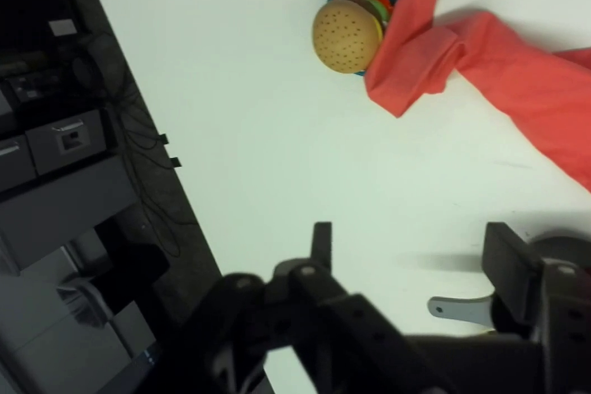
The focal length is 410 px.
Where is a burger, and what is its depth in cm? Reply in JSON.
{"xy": [344, 36], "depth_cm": 37.0}
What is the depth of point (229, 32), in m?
0.517
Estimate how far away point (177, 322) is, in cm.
361.7
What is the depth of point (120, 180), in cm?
280.9
